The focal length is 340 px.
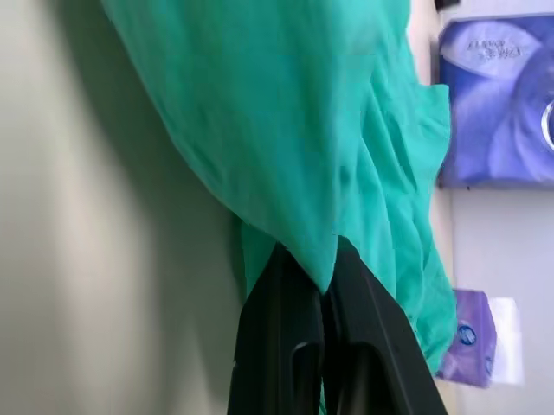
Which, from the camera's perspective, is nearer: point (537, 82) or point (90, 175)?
point (90, 175)

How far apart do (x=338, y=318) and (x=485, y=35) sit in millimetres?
567

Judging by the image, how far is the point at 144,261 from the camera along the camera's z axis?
87 millimetres

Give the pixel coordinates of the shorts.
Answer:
(286, 130)

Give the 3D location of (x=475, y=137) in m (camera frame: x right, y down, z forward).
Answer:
(0.285, -0.099, 0.476)

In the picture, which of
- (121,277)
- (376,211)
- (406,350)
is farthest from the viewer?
(376,211)

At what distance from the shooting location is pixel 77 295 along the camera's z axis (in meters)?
0.076

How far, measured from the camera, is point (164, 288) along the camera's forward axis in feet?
0.298

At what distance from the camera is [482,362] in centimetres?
42.3

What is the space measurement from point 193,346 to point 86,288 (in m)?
0.035

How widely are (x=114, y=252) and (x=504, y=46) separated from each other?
57.8 centimetres

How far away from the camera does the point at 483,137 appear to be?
472 millimetres

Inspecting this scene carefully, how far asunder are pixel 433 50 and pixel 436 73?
0.115 feet

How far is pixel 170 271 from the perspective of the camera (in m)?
0.092

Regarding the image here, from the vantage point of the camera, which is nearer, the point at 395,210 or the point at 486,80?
the point at 395,210

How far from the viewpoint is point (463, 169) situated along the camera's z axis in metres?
0.481

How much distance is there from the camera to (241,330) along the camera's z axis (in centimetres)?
6.2

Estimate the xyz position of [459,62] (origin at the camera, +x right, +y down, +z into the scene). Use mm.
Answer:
(267, -208, 484)
